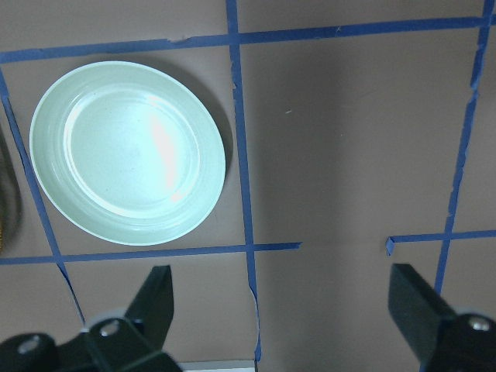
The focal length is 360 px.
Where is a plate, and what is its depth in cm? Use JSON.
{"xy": [128, 158], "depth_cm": 38.7}
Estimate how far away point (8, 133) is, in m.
0.38
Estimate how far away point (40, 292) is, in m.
0.47
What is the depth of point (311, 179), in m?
0.40
